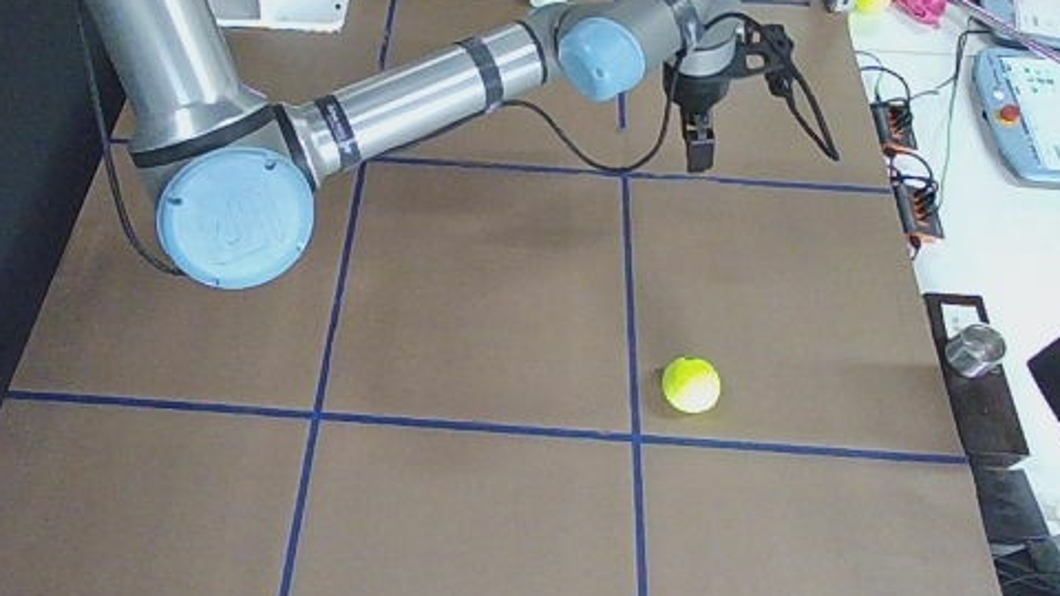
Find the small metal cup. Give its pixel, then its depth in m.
(977, 349), 1.085 m
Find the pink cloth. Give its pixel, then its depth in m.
(926, 5), 1.574 m
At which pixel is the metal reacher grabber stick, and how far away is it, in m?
(977, 12), 1.560 m
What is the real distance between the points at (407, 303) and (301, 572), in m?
0.353
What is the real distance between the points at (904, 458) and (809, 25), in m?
0.748
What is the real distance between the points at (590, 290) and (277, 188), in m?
0.609
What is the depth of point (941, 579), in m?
0.914
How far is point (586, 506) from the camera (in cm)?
96.0
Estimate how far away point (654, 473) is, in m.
0.981
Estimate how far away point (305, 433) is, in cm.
101.0
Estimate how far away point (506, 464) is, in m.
0.987
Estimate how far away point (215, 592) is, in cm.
90.9
